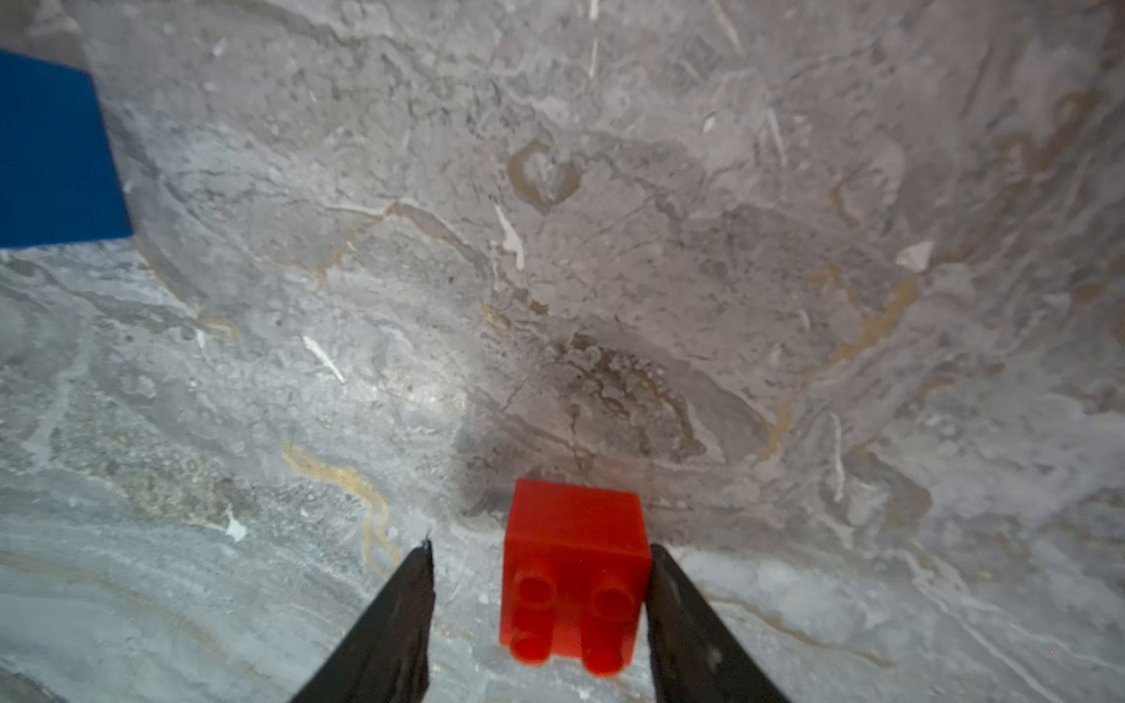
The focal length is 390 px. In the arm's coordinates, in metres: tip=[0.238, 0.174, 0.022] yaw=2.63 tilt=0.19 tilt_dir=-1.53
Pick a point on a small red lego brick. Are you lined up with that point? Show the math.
Small red lego brick: at (575, 572)
Going straight down, the gripper lands at: (542, 571)
Error right in the picture ~ 0.008 m
Error up in the picture ~ 0.008 m
Picture right, in the arm's axes = (cos(yaw), sin(yaw)) = (cos(2.63), sin(2.63)) = (-0.872, 0.490)
Picture up, in the arm's axes = (-sin(yaw), cos(yaw)) = (-0.490, -0.872)
Move = error right * picture right + error up * picture up = 0.008 * (-0.872, 0.490) + 0.008 * (-0.490, -0.872) = (-0.011, -0.003) m
Goal = tip + move = (0.238, 0.174) + (-0.011, -0.003) = (0.227, 0.171) m
Length of the move = sqrt((-0.011)**2 + (-0.003)**2) = 0.011 m
Lined up (within 0.02 m)? 0.011 < 0.02, so yes
